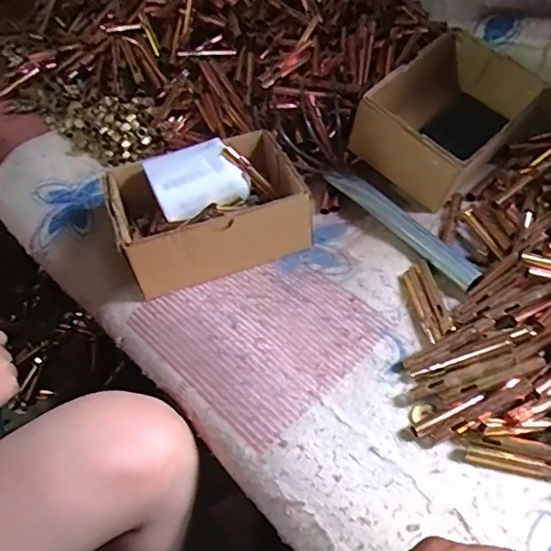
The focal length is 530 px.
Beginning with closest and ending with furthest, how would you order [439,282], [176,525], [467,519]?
[467,519] < [176,525] < [439,282]

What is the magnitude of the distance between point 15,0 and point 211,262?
80.7 cm

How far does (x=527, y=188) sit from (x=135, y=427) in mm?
450

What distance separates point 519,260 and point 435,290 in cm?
7.7

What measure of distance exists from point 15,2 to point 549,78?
93.0cm

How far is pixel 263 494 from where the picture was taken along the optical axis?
39.4 cm

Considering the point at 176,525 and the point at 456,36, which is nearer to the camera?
the point at 176,525

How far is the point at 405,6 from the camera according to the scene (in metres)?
0.732

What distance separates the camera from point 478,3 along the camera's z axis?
2.190 ft

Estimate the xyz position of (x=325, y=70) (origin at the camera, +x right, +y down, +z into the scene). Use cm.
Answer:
(6.3, -24.9, 65.6)

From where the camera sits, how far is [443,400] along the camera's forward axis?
0.407 m

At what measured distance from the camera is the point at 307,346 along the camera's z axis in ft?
1.541

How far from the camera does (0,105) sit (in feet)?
2.584

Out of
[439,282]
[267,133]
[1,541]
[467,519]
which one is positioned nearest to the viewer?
[467,519]

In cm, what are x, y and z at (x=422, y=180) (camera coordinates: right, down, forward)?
(15.2, -9.7, 54.0)

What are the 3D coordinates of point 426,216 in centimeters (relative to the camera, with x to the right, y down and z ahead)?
(16.4, -6.4, 56.4)

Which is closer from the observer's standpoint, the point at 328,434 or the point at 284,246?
the point at 328,434

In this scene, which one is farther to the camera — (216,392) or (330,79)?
(330,79)

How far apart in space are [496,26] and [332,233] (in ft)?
1.276

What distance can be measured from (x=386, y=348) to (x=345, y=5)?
49.3 centimetres

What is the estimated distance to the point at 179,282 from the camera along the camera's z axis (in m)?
0.527

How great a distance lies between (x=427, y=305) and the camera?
0.470 m

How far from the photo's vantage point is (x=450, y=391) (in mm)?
407
